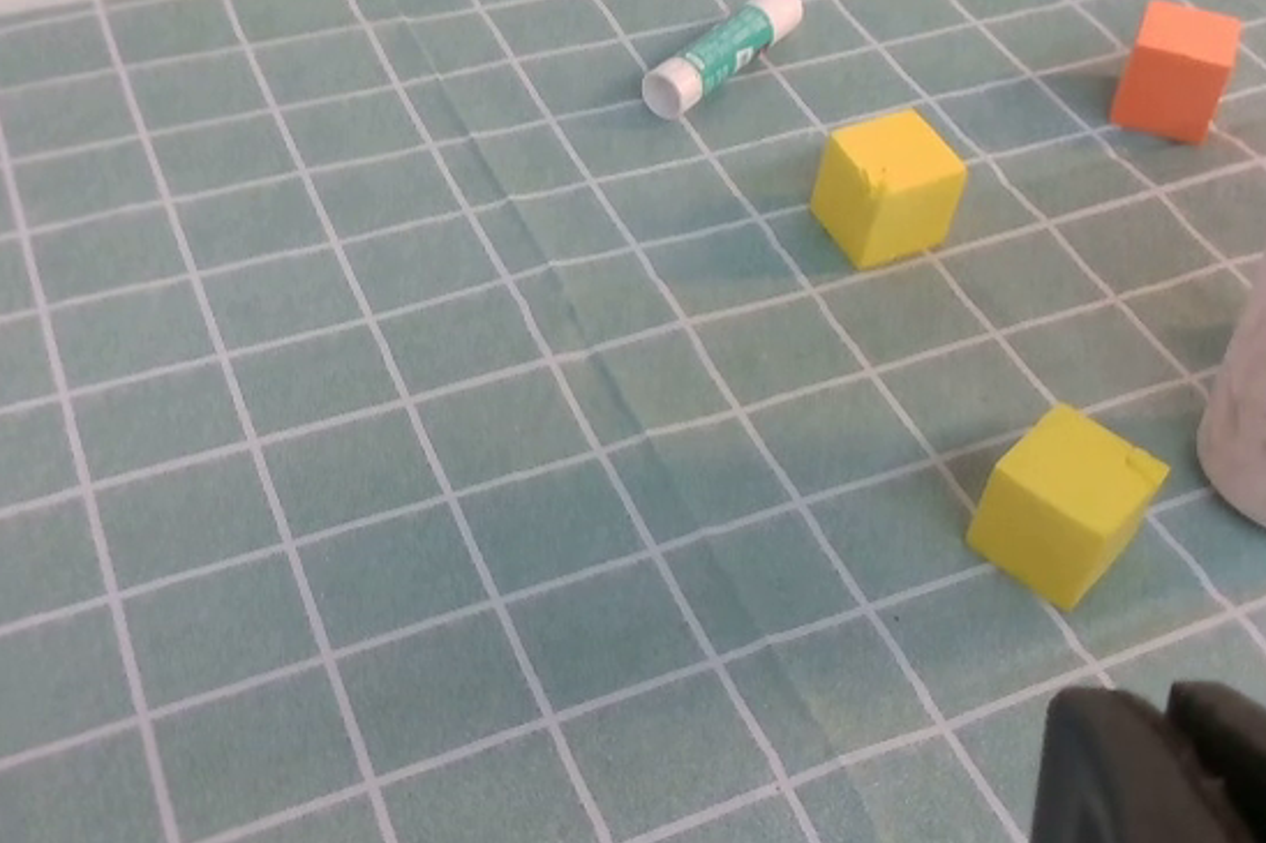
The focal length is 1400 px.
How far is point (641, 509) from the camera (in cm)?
41.1
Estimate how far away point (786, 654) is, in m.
0.380
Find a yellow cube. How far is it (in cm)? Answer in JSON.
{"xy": [1066, 500], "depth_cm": 37.6}
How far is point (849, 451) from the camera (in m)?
0.430
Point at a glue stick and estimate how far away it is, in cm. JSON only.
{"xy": [687, 77], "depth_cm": 52.4}
